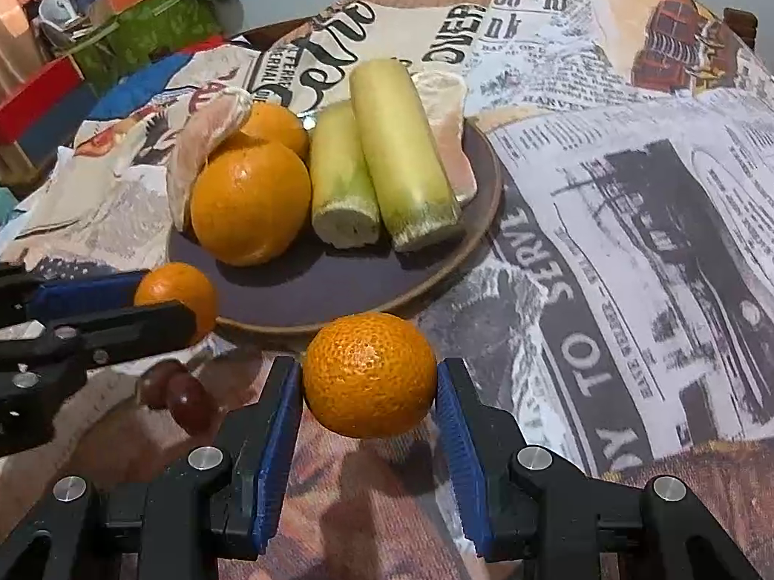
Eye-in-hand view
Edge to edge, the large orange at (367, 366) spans 1.3 inches.
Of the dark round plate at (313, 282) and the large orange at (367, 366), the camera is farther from the dark round plate.
